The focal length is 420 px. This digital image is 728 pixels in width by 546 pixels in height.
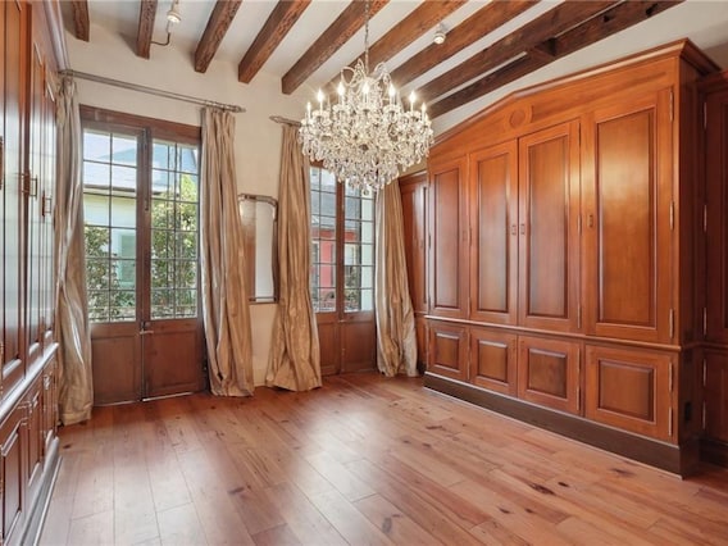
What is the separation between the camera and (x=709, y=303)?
9.10ft

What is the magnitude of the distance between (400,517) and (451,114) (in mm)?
4542

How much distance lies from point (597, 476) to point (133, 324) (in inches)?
164

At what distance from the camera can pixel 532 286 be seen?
11.5 ft

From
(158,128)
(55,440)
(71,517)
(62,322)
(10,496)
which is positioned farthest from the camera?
(158,128)

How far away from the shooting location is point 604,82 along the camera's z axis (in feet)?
9.85

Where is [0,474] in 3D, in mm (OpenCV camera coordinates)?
(-1352, 753, 1609)

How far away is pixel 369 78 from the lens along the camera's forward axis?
290cm

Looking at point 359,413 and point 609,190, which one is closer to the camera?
point 609,190

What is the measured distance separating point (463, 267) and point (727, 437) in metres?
2.36

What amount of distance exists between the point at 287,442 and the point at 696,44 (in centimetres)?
433

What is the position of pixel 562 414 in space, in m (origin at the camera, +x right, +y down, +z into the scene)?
(1.60, 1.14, 3.28)

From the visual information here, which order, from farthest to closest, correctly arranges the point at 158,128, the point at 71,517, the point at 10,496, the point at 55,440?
1. the point at 158,128
2. the point at 55,440
3. the point at 71,517
4. the point at 10,496

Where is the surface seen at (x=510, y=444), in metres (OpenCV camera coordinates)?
(1.13, 1.31, 3.15)

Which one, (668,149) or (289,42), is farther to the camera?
(289,42)

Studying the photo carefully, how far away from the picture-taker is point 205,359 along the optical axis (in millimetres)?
4542

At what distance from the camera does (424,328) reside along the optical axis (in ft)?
17.6

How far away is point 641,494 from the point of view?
94.8 inches

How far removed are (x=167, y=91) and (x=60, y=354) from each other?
268 centimetres

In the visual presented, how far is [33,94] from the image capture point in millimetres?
2141

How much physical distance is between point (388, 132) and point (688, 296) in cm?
231

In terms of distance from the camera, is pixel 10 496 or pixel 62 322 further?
pixel 62 322

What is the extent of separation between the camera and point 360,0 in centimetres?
324
